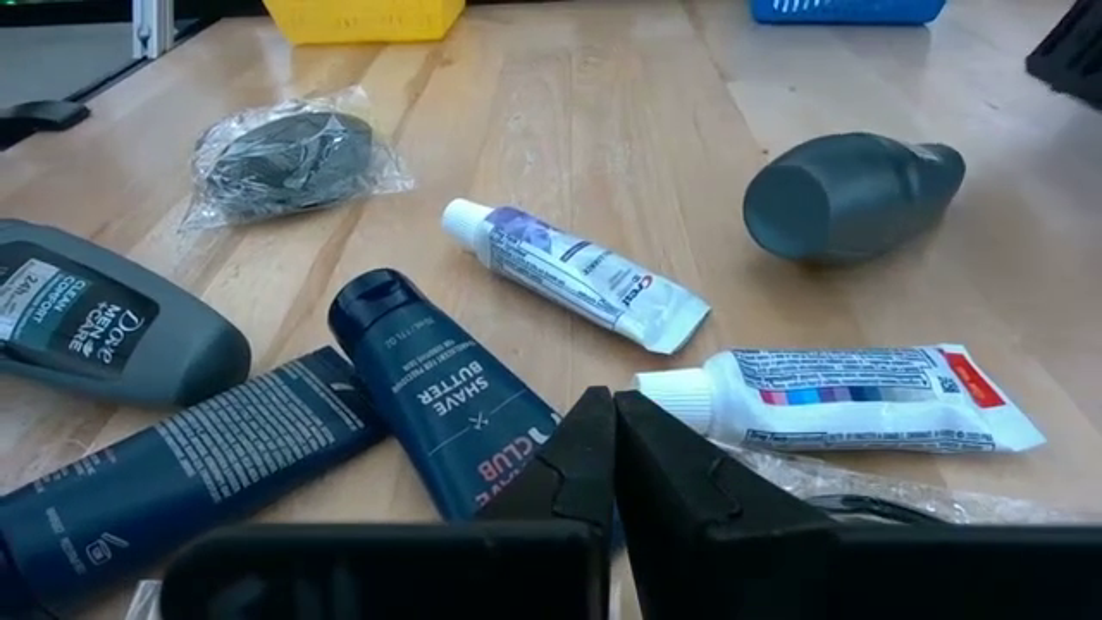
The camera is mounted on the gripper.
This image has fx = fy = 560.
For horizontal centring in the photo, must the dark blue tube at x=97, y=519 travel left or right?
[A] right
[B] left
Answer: [A]
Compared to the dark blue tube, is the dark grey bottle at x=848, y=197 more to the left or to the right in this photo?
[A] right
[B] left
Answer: [A]
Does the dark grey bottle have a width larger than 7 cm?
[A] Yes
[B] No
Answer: [B]
